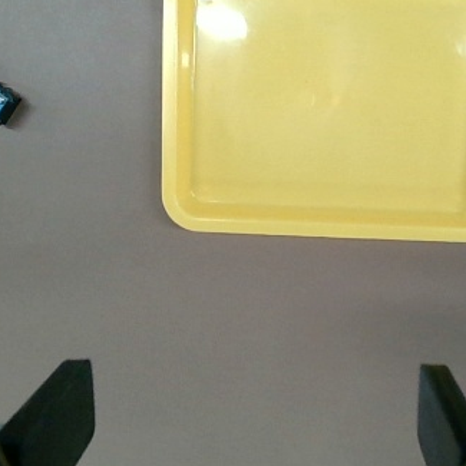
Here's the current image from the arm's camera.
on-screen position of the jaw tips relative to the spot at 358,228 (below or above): Below
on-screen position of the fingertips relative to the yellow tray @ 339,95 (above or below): Below
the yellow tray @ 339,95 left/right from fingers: Right 5.6 cm
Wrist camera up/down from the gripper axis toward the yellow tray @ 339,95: Up
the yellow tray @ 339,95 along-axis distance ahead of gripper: 40.5 cm
